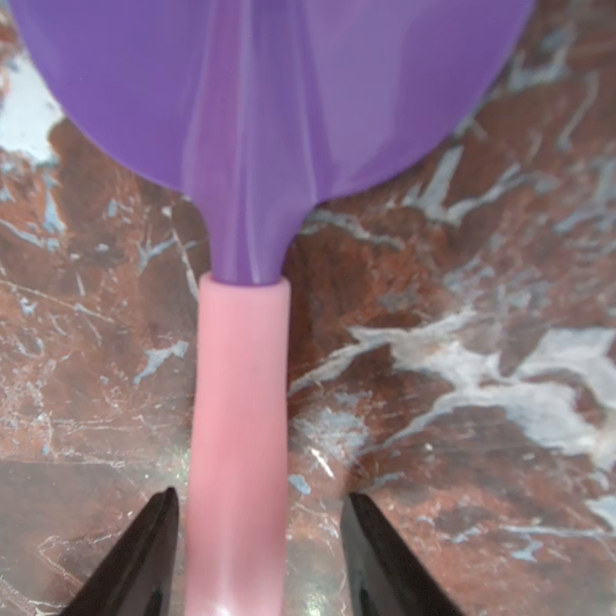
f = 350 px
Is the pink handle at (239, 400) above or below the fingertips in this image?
above
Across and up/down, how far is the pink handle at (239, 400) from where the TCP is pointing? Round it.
left 0cm, up 4cm
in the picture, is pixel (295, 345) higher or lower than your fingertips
higher
